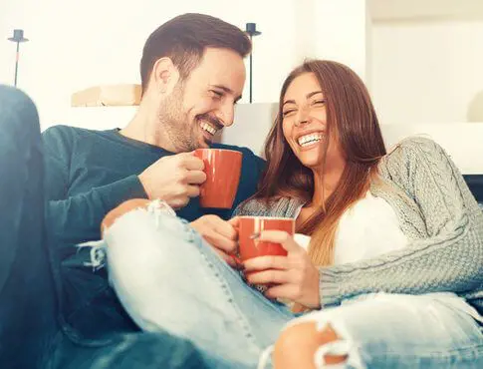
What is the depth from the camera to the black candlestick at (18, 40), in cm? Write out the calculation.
Opposite edges: (26, 37), (14, 85)
Actual size across the view ≈ 20.4 cm
Size in the image = sqrt((26 - 14)^2 + (85 - 37)^2) = 49 px
Focal length ≈ 570 px
Depth = focal length * actual size / size in the image = 570 * 20.4 / 49 = 237.3 cm
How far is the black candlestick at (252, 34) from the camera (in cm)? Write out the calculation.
Opposite edges: (249, 22), (252, 102)
Actual size across the view ≈ 29.8 cm
Size in the image = sqrt((252 - 249)^2 + (102 - 22)^2) = 80 px
Depth = focal length * actual size / size in the image = 570 * 29.8 / 80 = 212.3 cm
